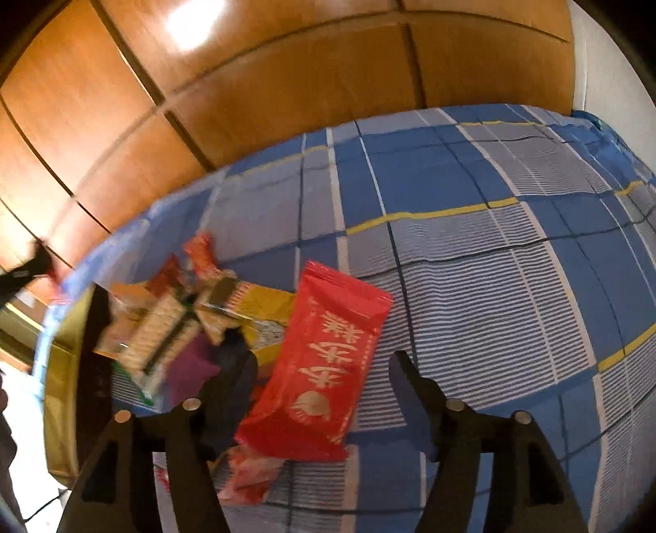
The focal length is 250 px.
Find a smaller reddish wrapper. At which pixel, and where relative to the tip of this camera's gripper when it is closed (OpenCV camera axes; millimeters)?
(250, 476), offset (-40, 66, -26)

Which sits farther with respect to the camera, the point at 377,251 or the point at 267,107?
the point at 267,107

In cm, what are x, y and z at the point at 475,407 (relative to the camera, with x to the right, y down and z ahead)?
(8.6, 6.8, 11.1)

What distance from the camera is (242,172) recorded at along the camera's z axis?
32.7 cm

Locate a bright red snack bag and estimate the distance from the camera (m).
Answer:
(323, 360), 0.128 m

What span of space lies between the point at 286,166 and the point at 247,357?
0.887 ft

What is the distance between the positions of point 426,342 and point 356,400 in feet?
0.179

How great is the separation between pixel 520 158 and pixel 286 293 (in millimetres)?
288

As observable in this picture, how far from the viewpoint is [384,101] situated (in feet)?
1.016

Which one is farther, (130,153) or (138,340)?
(130,153)

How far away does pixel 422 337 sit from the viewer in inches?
5.66

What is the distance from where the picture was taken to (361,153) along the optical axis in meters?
0.260

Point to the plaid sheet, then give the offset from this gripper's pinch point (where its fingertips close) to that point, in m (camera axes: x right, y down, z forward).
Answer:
(491, 287), offset (0.113, -0.036, 0.014)

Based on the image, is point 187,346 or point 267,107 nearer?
point 187,346

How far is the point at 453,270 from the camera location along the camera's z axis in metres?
0.159

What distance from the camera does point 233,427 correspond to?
7.5cm

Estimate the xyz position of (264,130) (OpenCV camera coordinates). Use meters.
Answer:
(-0.096, -0.255, 0.348)

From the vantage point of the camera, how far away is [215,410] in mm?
70

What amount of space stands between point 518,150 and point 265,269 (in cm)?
31.4

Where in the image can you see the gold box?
[62, 410]

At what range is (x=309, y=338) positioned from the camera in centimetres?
13.4
